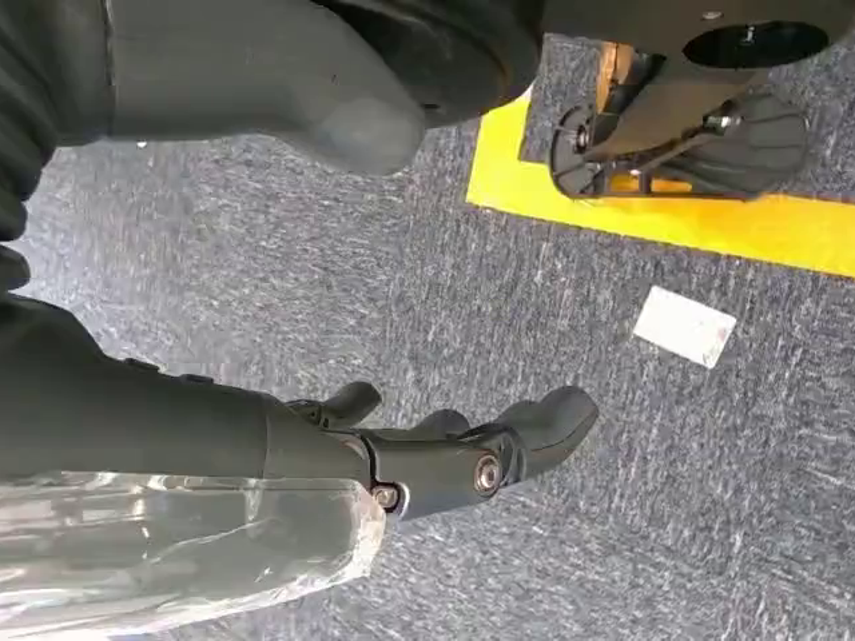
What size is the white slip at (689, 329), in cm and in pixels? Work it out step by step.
Actual size: about 8.4 cm
Opposite edges: (641, 309), (724, 344)
Apparent size = sqrt((724 - 641)^2 + (344 - 309)^2) = 90 px
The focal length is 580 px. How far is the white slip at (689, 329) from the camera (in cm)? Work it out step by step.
Depth = focal length * actual size / apparent size = 580 * 8.4 / 90 = 54.1 cm
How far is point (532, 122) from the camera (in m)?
0.642
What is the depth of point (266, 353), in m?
0.931
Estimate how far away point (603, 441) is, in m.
0.624
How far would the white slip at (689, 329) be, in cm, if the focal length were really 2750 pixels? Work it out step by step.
Depth = focal length * actual size / apparent size = 2750 * 8.4 / 90 = 256.7 cm
